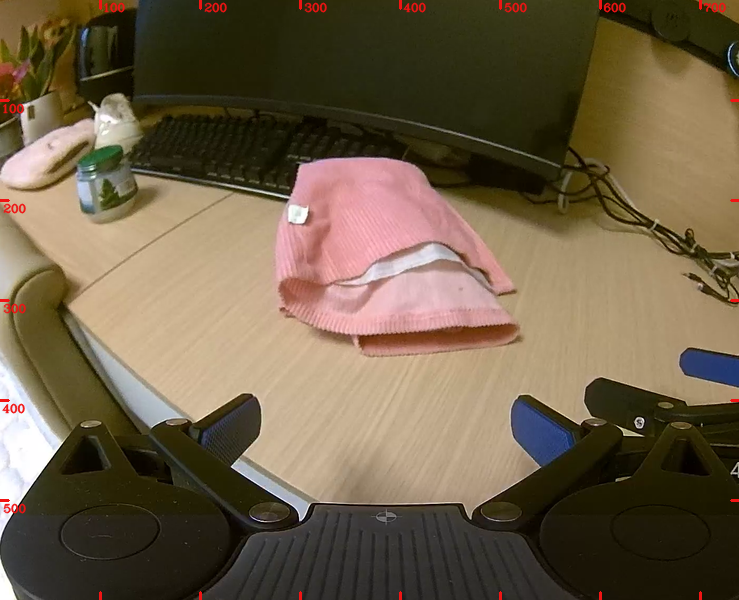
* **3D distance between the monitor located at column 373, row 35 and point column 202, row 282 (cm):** 32
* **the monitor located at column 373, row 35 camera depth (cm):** 37
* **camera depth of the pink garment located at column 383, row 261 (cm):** 28
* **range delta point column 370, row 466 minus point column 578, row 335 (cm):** -10
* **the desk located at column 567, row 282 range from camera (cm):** 38
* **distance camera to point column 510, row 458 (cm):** 23
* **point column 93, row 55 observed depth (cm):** 63
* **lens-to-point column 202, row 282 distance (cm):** 34
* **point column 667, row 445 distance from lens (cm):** 7
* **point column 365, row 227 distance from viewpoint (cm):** 30
